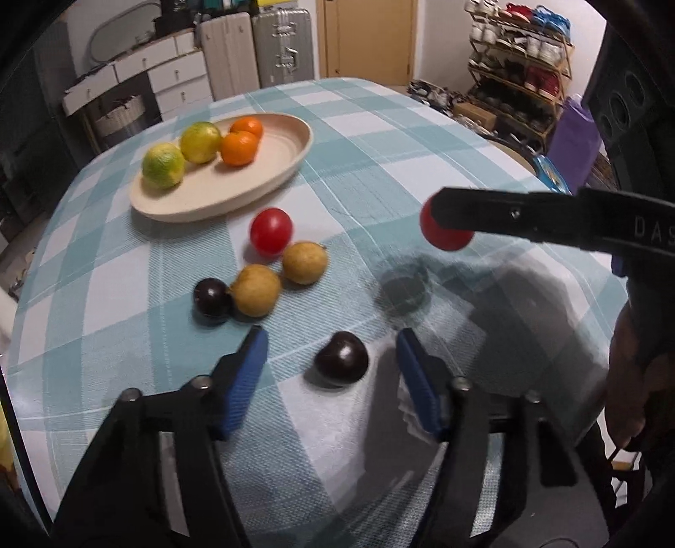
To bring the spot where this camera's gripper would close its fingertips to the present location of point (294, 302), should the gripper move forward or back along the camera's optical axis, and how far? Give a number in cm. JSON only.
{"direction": "forward", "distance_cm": 1.9}

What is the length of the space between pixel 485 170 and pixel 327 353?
0.262 m

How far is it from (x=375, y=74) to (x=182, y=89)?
1.610m

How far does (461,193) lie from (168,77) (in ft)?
5.436

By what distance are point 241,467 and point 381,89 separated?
1.889 feet

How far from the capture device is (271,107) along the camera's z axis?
372 mm

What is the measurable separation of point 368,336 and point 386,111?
348 millimetres

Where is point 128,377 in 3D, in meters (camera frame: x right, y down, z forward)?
(-0.128, 0.072, 0.115)

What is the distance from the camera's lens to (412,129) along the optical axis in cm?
29.8

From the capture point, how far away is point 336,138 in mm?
279

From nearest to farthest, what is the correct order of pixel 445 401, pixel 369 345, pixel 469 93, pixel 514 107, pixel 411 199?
pixel 445 401
pixel 369 345
pixel 411 199
pixel 514 107
pixel 469 93

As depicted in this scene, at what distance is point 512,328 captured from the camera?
0.430 ft

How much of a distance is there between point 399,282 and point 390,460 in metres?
0.104

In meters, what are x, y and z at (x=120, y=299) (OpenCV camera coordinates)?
(-0.164, 0.028, 0.151)

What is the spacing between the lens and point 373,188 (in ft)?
0.708

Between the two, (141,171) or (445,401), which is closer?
(445,401)

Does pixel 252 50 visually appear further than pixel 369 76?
No

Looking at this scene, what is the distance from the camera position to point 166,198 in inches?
8.52

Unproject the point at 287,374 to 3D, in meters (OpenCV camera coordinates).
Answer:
(-0.022, 0.057, 0.124)

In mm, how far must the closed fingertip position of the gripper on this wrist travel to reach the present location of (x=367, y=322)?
23

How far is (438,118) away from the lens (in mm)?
332

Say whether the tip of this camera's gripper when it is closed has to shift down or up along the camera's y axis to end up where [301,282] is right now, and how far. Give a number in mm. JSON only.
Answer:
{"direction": "up", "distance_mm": 24}

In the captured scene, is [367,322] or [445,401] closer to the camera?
[445,401]

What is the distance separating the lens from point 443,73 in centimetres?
163.1

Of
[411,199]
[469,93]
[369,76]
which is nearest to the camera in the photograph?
[411,199]

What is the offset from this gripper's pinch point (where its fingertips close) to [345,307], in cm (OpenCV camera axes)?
(0.9, -1.0, 1.7)

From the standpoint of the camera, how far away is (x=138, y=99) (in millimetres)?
1017
